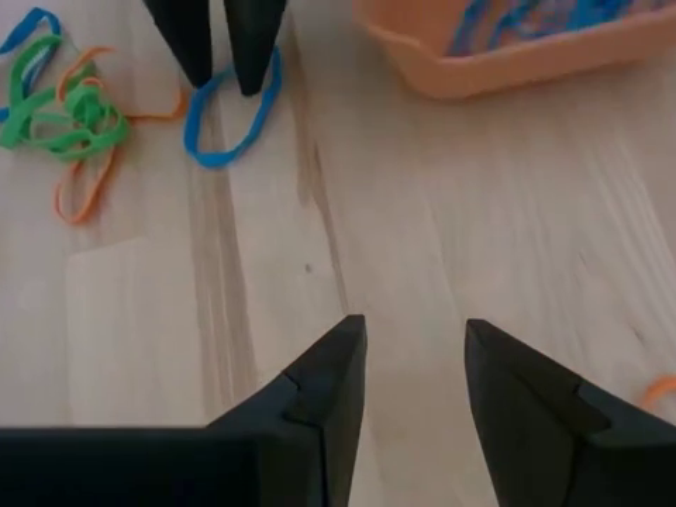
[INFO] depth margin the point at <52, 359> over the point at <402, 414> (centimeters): 4
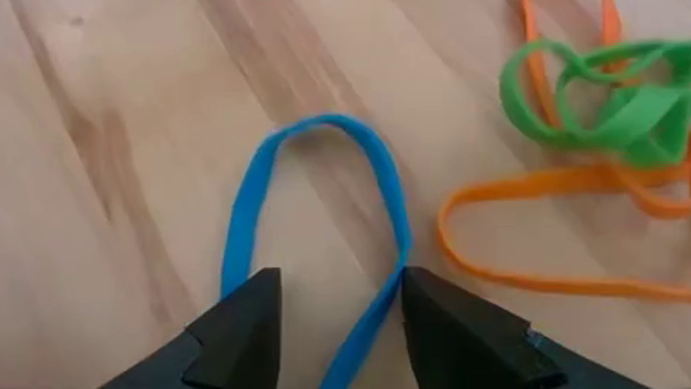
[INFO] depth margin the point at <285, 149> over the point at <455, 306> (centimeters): 4
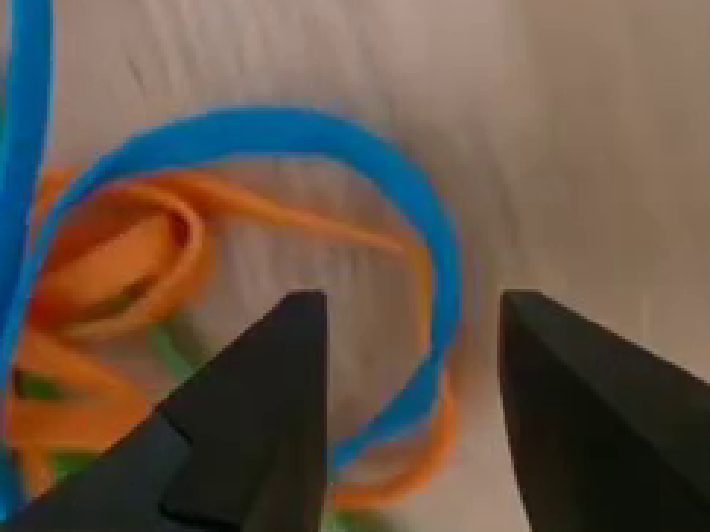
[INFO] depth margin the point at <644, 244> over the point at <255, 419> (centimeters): 4
